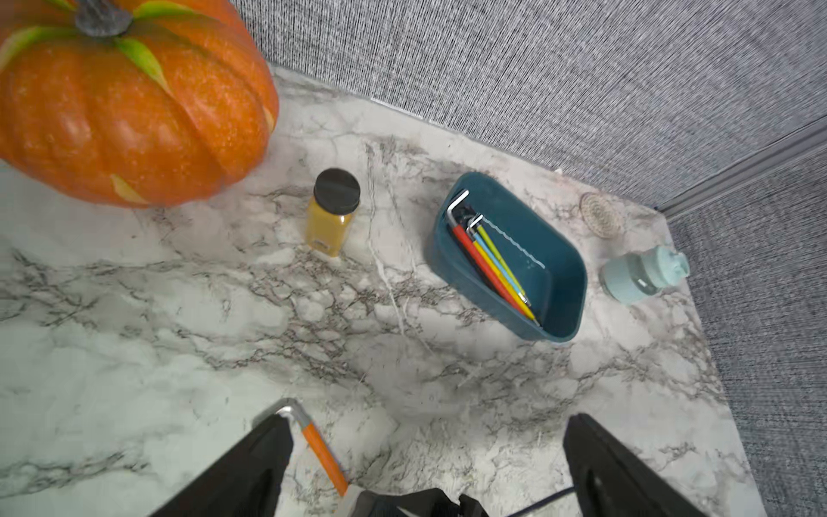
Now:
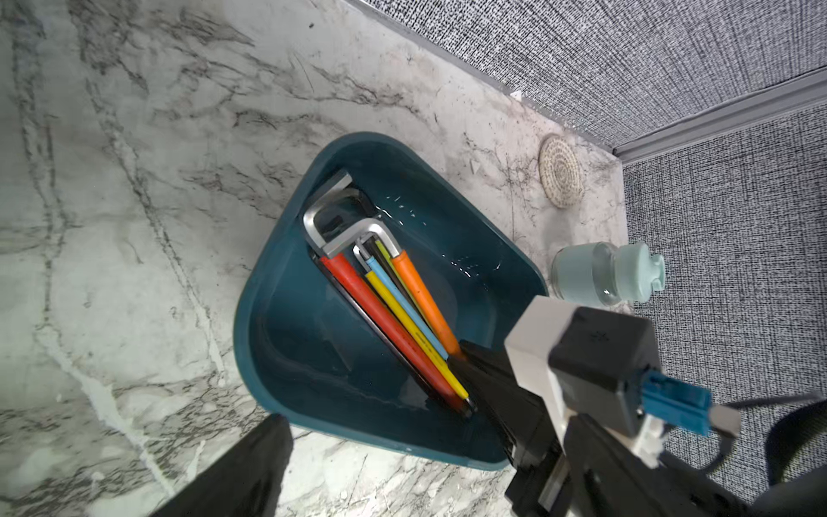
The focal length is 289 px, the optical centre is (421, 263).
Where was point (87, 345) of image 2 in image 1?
[378, 248]
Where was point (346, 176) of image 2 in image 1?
[466, 191]
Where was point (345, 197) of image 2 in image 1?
[466, 207]
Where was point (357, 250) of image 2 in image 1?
[469, 229]
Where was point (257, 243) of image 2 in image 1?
[429, 225]
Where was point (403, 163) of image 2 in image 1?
[493, 189]
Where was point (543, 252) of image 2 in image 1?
[591, 264]
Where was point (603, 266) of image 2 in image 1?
[637, 265]
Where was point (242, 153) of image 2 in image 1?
[424, 191]
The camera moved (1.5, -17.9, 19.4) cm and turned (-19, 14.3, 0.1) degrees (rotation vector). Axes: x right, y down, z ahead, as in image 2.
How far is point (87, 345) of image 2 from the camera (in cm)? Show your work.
Match in image 1: (378, 248)
Lens distortion: small
With the camera's turn undone = (378, 248) rotated by (19, -14.3, -0.1) degrees = (292, 141)
Disparity in x = 292 - 87 = 205 px
Pixels from centre = 292 - 421 = -129 px
Depth = (focal length * move right - pixels from centre * move ahead) / disparity = (289 * 1.5 - (-129) * 19.4) / 205 = (433.5 - (-2502.6)) / 205 = 2936.1 / 205 = 14.3 cm
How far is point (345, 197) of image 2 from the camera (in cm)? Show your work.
Match in image 1: (466, 207)
Lens distortion: small
With the camera's turn undone = (466, 207) rotated by (19, -14.3, -0.1) degrees = (394, 97)
Disparity in y = 97 - 197 = -100 px
Pixels from centre = 97 - 263 = -166 px
Depth = (focal length * move down - pixels from centre * move ahead) / disparity = (289 * (-17.9) - (-166) * 19.4) / (-100) = (-5173.1 - (-3220.4)) / (-100) = -1952.7 / (-100) = 19.5 cm
